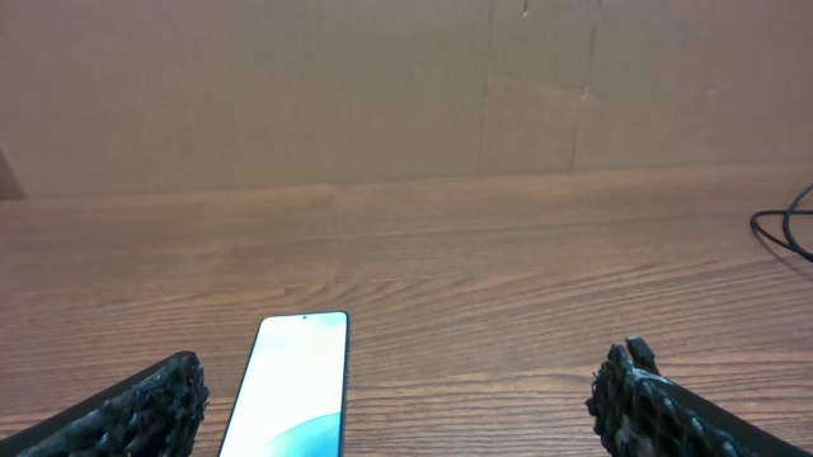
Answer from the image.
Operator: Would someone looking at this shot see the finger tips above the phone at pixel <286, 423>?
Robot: Yes.
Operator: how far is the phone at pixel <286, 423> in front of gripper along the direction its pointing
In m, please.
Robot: ~0.115 metres.
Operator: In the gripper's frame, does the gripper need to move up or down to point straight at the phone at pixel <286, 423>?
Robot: Down.
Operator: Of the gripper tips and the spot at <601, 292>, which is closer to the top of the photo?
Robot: The spot at <601, 292>.
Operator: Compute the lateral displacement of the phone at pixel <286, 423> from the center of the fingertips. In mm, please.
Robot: Left by 79 millimetres.
